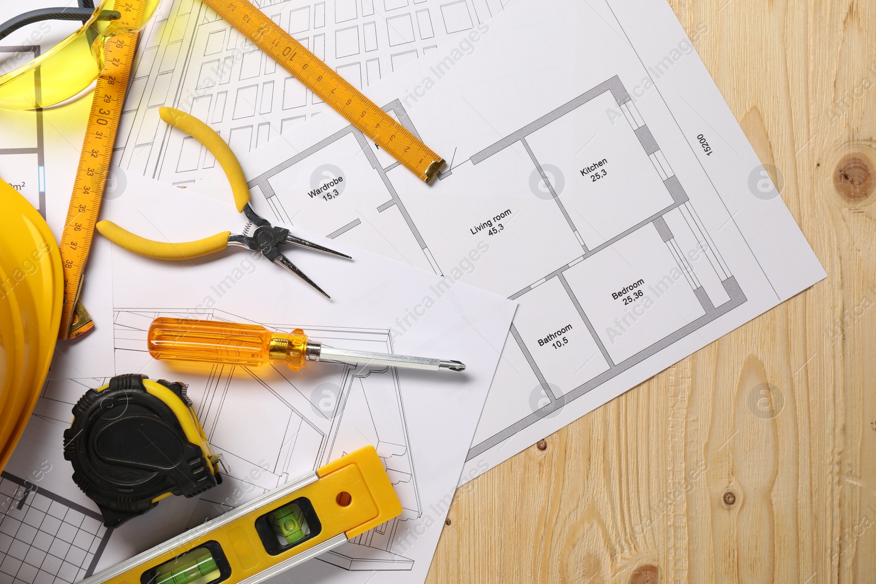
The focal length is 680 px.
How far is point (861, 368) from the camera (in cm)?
31.5
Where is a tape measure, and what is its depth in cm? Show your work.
Location: (138, 446)
Endpoints: (64, 433), (218, 460)
Span in the image = sqrt((218 - 64)^2 + (460 - 433)^2) = 156 px
Real span: about 6.5 cm
Depth = focal length * real span / span in the image = 680 * 6.5 / 156 = 28.3 cm
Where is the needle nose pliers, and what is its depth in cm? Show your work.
Location: (220, 241)
Endpoints: (99, 221), (351, 258)
Span in the image = sqrt((351 - 99)^2 + (258 - 221)^2) = 255 px
Real span: about 11.3 cm
Depth = focal length * real span / span in the image = 680 * 11.3 / 255 = 30.1 cm
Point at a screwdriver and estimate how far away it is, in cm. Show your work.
Location: (264, 346)
Endpoints: (148, 335), (464, 367)
Span in the image = sqrt((464 - 148)^2 + (367 - 335)^2) = 318 px
Real span: about 13.6 cm
Depth = focal length * real span / span in the image = 680 * 13.6 / 318 = 29.1 cm
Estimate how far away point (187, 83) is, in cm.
31.4
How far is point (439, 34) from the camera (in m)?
0.314
